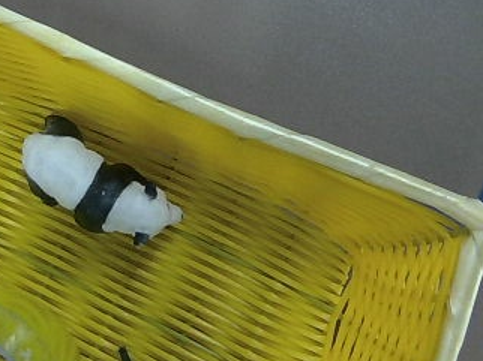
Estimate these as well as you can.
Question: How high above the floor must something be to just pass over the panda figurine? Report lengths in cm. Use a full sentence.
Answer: Measured up from the floor, the highest point of the panda figurine is at 5.0 centimetres.

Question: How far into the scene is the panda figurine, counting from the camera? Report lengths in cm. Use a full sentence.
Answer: The picture puts the panda figurine at a depth of 31.7 centimetres.

